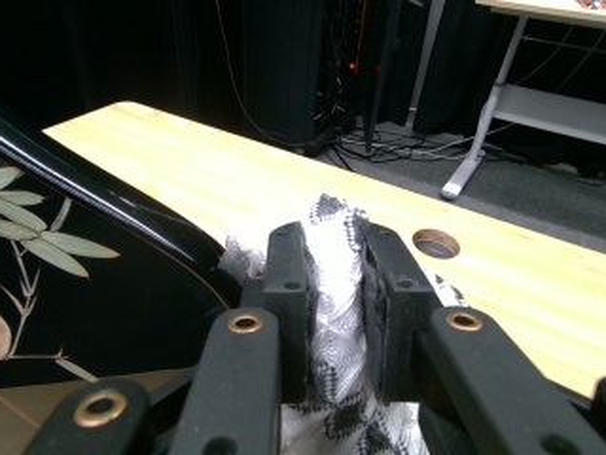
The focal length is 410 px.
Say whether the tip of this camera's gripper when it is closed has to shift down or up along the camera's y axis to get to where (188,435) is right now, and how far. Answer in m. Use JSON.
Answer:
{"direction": "down", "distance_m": 0.018}

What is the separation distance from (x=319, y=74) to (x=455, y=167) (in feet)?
2.585

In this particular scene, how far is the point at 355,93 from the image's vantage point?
6.670 ft

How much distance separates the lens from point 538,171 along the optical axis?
196.1 centimetres

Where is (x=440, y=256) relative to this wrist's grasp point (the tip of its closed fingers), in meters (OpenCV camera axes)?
(0.132, 0.023, 0.306)

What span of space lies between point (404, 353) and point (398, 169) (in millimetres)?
1877

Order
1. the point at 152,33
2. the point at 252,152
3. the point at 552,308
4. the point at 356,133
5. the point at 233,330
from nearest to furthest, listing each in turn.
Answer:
the point at 233,330 → the point at 552,308 → the point at 252,152 → the point at 152,33 → the point at 356,133

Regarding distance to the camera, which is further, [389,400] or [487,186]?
[487,186]

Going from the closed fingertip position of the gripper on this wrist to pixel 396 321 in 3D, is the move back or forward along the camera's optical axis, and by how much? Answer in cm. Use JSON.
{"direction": "back", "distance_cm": 3.8}

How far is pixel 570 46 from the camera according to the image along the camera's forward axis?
1642 mm

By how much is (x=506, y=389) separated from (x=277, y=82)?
165.6 centimetres

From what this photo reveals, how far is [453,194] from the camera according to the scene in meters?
1.704

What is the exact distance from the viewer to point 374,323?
8.4 cm

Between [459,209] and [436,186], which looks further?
[436,186]

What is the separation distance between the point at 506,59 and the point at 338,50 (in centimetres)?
70.2

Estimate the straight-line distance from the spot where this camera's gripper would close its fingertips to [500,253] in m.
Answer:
0.376

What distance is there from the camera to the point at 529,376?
0.056 m

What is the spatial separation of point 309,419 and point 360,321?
0.023 metres

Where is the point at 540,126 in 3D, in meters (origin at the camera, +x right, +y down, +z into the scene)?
(0.987, -0.421, 1.716)

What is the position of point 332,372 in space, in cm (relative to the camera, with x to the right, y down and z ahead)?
(0.6, 3.0, 8.6)

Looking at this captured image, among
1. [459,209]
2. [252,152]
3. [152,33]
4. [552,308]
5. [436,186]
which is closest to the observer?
[552,308]

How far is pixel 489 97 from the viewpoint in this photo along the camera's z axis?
5.736ft

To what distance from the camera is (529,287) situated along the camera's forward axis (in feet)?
1.287

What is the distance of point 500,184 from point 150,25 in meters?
1.554

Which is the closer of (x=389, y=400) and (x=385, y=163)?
(x=389, y=400)

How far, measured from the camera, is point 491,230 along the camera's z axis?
1.514 feet

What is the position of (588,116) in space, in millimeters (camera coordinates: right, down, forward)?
(1148, -447, 1664)
